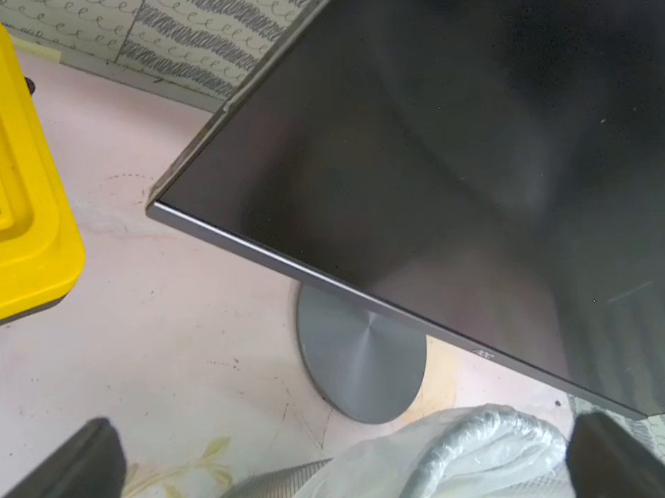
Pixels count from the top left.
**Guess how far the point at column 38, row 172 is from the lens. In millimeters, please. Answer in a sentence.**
The estimated depth of the point at column 38, row 172 from the camera is 257 millimetres.

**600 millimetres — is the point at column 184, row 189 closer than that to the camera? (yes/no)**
Yes

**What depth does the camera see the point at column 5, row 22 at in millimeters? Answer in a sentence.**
The picture puts the point at column 5, row 22 at a depth of 456 millimetres.

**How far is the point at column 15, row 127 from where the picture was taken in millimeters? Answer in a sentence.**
The distance between the lens and the point at column 15, row 127 is 256 millimetres.

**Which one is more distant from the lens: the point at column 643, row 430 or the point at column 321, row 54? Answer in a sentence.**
Of the point at column 643, row 430 and the point at column 321, row 54, the one with the larger depth is the point at column 643, row 430.

